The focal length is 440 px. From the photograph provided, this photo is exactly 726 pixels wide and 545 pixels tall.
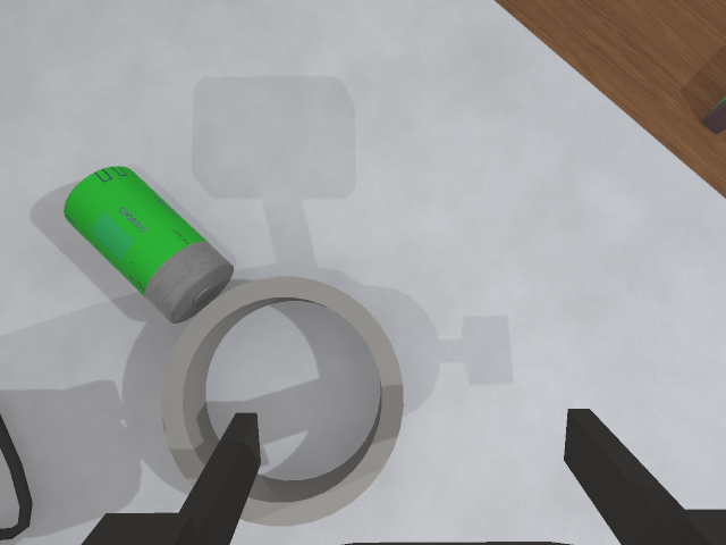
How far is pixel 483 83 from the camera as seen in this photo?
0.21 metres

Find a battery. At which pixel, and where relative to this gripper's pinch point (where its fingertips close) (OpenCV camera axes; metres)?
(148, 242), offset (-0.095, -0.058, 0.040)

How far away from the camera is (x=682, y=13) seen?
1.13 meters

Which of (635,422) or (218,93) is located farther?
(218,93)

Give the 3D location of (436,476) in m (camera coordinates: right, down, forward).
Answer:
(0.031, 0.086, 0.187)

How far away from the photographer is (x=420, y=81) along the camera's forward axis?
8.24 inches

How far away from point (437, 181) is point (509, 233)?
40 mm

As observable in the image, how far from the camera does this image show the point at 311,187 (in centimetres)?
20.3

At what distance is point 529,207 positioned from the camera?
20.1 cm

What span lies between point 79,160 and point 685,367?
28.7cm

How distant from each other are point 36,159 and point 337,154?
140mm

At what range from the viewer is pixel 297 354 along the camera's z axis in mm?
194

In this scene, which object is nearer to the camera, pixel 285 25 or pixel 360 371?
pixel 360 371

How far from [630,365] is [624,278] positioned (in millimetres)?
37

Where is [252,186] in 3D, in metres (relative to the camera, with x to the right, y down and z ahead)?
(-0.051, -0.039, 0.204)

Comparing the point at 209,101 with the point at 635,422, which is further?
the point at 209,101

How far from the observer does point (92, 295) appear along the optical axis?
0.20 metres

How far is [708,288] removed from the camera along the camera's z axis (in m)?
0.20
